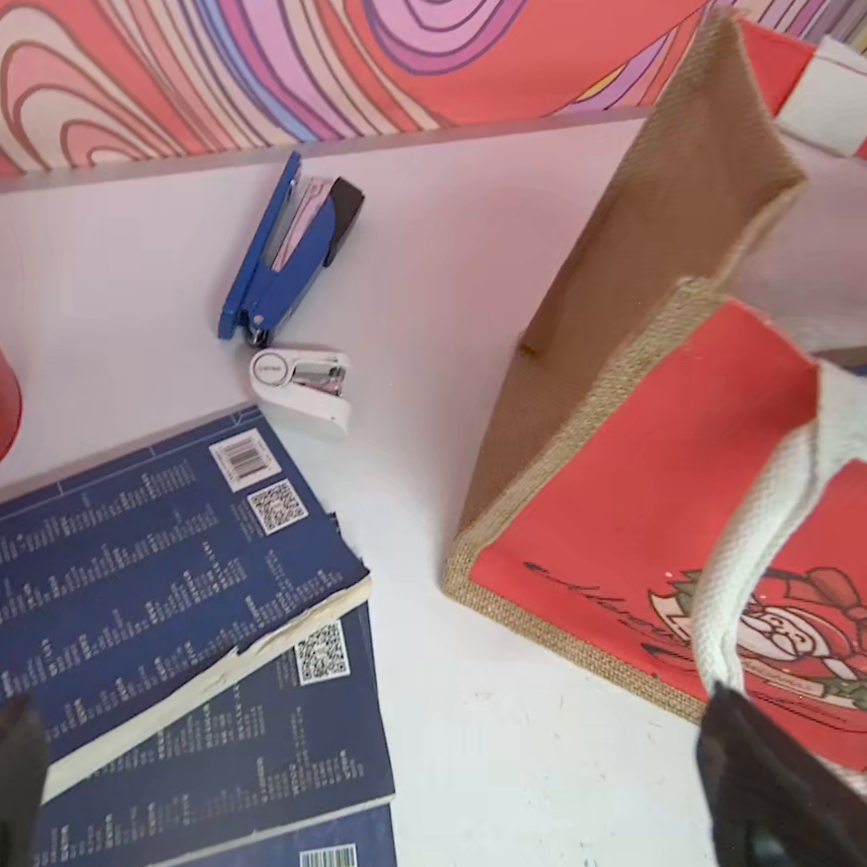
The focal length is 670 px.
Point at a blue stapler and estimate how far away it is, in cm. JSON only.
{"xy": [312, 209], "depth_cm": 48.2}
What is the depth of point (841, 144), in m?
0.30
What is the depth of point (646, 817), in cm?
33.4
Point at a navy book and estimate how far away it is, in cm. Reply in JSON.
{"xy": [134, 584], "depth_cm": 31.9}
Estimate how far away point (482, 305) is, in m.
0.49
